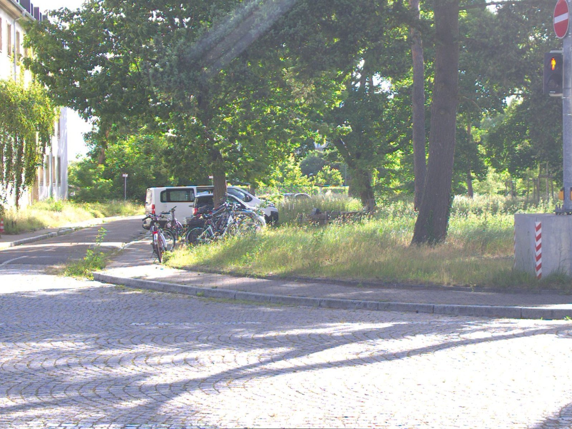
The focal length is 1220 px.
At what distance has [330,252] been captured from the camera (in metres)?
24.3

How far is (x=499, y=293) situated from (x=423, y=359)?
22.7 ft

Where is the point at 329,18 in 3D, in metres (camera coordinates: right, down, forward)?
(0.85, -3.77, 23.72)

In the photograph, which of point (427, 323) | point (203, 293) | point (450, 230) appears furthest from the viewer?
point (450, 230)

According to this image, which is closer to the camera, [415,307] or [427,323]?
[427,323]

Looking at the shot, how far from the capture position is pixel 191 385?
9563 mm

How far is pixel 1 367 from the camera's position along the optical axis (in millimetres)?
10491

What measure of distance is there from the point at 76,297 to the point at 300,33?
19.5ft

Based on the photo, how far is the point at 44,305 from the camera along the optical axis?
16.7m

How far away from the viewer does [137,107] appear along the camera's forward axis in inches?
1514

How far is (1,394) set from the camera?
30.3 feet

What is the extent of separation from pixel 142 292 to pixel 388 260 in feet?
14.0

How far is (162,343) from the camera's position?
1209 cm

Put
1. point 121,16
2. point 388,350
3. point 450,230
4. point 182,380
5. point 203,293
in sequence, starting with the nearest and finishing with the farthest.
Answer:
point 182,380 < point 388,350 < point 203,293 < point 450,230 < point 121,16

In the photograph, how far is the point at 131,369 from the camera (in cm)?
1033

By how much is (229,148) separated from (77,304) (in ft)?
67.5

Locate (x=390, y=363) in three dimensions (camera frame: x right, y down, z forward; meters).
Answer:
(0.91, 1.28, 10.63)

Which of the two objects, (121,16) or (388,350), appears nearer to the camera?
(388,350)

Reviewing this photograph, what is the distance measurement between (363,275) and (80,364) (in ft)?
30.6

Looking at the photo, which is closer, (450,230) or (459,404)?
(459,404)

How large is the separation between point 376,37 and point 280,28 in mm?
1891

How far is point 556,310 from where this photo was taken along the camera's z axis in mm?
15492

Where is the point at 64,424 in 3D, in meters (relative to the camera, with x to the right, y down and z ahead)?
(-1.46, 1.38, 8.07)
